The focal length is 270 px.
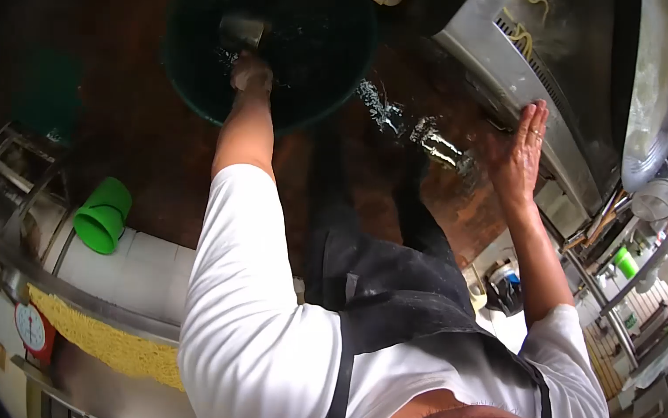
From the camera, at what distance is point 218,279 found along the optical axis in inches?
8.28

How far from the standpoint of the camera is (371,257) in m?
0.623

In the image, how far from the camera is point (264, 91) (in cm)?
45.9

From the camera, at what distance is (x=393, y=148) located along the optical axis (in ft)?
4.808

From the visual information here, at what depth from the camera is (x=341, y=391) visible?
16.8 centimetres

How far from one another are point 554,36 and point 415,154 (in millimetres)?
1031

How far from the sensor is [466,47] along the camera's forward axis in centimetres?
26.1

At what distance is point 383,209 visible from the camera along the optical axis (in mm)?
1458

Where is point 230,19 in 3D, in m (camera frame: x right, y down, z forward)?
(-0.261, -0.445, 0.499)

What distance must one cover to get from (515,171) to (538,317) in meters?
0.232

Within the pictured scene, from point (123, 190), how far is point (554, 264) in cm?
158.7

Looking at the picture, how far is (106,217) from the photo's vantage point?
904 millimetres

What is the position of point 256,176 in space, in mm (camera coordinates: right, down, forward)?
(-98, -40, 330)

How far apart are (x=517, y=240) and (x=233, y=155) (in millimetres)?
447

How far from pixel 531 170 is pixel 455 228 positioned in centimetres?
161.0

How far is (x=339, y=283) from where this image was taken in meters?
0.582

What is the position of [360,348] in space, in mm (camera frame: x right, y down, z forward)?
(20, 120, 211)
